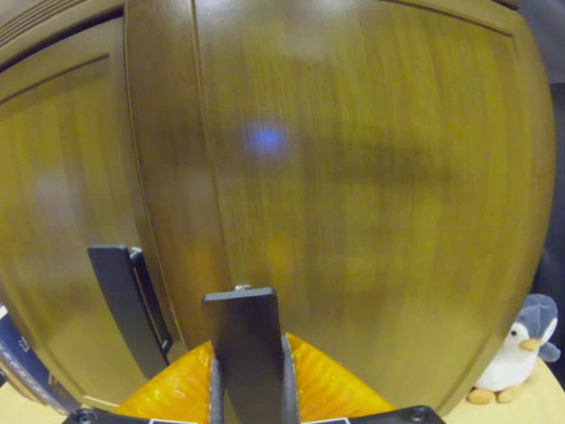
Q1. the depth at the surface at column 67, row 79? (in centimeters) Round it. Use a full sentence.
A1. In camera coordinates, the surface at column 67, row 79 has a depth of 15 cm.

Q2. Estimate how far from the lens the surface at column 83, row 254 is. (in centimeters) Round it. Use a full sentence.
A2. The z-distance from the camera to the surface at column 83, row 254 is 20 cm.

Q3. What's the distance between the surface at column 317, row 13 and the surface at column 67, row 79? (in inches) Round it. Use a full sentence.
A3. The 3D distance between the surface at column 317, row 13 and the surface at column 67, row 79 comes to 7 in.

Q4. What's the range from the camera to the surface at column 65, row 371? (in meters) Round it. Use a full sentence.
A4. The z-distance from the camera to the surface at column 65, row 371 is 0.27 m.

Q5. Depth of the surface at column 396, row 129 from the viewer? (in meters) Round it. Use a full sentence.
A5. From the lens, the surface at column 396, row 129 is about 0.16 m away.

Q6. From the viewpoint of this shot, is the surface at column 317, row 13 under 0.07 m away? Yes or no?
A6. no

